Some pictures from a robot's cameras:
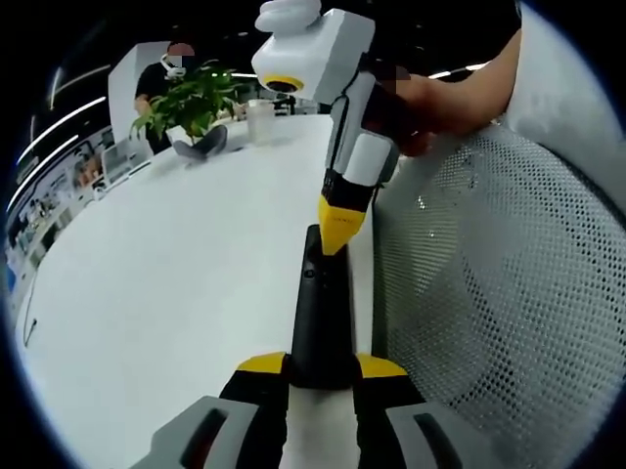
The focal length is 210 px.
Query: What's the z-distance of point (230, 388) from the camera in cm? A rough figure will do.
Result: 7
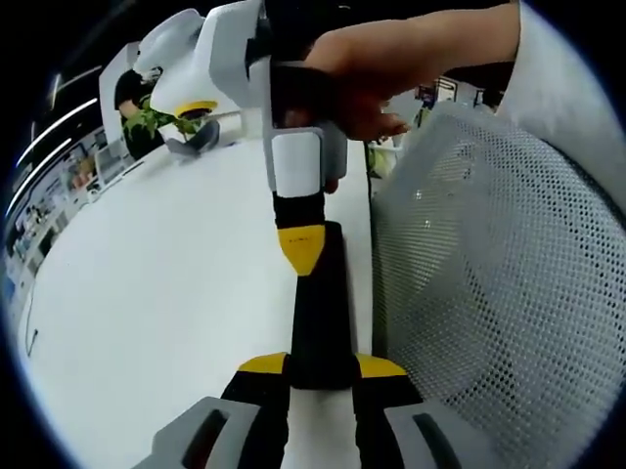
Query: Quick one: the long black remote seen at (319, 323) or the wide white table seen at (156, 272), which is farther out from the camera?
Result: wide white table
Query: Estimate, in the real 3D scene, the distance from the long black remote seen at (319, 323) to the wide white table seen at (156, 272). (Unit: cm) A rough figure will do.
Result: 19
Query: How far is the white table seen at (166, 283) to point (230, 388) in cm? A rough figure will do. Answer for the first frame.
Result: 16
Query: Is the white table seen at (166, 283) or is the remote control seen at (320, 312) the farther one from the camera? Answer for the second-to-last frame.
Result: white table
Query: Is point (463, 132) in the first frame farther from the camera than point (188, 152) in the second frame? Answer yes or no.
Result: No.
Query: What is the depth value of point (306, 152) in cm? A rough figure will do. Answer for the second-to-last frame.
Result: 46
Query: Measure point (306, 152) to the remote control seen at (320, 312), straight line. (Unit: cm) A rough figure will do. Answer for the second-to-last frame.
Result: 42
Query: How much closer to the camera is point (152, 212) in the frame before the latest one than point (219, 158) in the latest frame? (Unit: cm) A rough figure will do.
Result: 14
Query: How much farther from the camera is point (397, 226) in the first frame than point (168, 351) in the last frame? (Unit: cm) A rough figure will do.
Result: 7
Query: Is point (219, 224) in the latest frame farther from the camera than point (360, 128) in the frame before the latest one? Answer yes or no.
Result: Yes.
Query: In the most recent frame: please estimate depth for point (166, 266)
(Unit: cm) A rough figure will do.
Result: 18
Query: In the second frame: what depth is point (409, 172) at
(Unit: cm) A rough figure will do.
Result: 18
